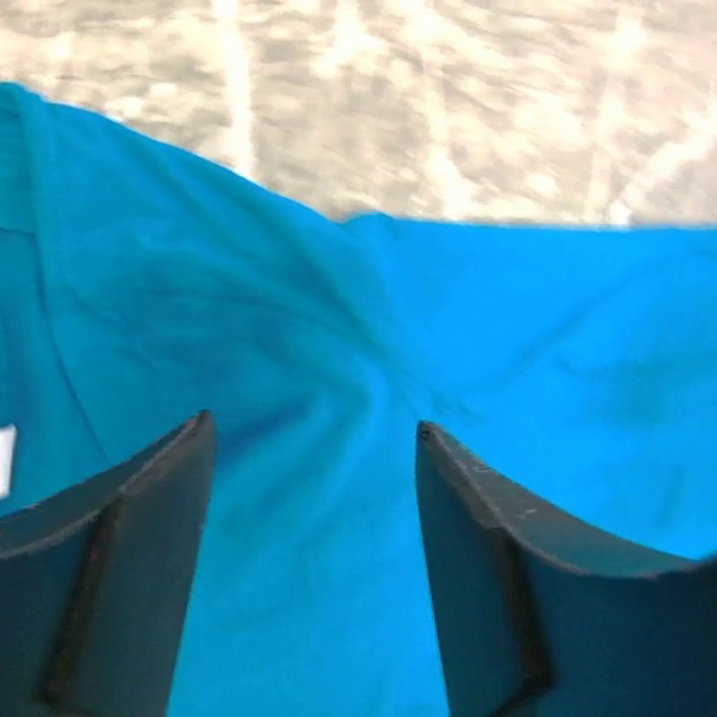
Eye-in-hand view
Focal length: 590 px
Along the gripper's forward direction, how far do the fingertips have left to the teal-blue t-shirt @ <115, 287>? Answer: 8.2 cm.
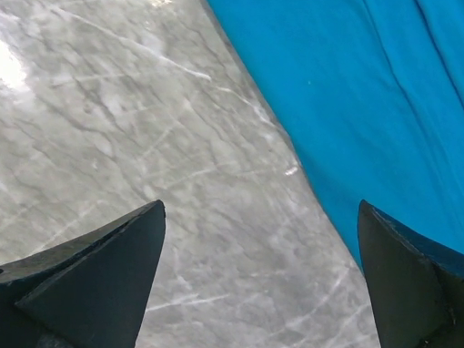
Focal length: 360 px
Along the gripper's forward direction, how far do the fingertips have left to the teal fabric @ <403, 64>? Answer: 13.7 cm.
